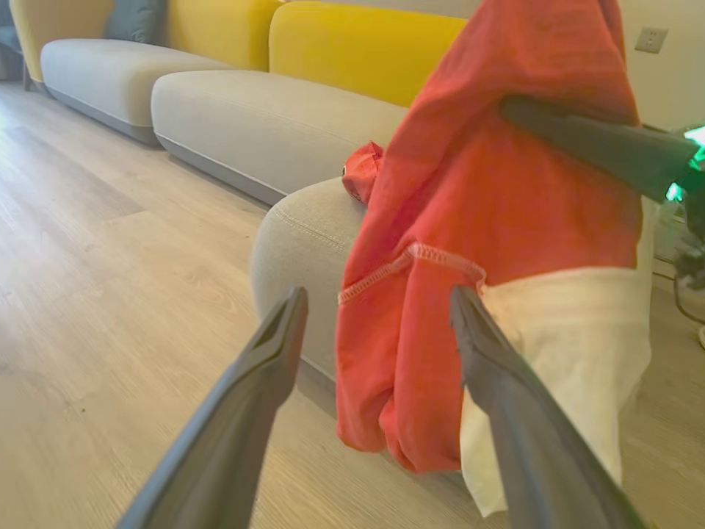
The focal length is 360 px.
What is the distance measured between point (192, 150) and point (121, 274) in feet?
2.17

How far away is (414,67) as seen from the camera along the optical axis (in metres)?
1.41

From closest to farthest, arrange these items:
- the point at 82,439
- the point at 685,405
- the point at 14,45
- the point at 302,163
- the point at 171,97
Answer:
1. the point at 82,439
2. the point at 685,405
3. the point at 302,163
4. the point at 171,97
5. the point at 14,45

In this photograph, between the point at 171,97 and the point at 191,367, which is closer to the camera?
the point at 191,367

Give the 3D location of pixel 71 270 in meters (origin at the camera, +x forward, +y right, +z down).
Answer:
(0.938, -0.695, 0.013)

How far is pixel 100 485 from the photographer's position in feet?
1.77

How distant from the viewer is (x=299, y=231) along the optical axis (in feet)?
1.78

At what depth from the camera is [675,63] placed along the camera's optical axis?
1.20 m

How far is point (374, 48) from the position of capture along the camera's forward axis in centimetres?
148.5

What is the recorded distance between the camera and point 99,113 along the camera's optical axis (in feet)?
5.95

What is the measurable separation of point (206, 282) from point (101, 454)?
1.460 feet

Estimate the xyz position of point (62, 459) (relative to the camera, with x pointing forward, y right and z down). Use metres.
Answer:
(0.566, -0.434, 0.293)

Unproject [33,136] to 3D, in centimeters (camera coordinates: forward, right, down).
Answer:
(170.0, -146.0, -58.8)

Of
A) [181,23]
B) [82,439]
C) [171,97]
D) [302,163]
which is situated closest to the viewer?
[82,439]

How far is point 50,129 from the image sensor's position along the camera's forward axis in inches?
70.62

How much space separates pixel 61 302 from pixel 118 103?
1.21m

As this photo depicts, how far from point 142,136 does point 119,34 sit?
1.06m

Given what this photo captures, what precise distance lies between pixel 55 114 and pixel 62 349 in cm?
192.8

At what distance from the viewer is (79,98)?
189.7 cm

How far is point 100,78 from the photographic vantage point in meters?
1.69

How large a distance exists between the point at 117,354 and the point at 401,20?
1532 mm

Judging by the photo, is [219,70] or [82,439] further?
[219,70]

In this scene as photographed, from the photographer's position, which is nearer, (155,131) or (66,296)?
(66,296)
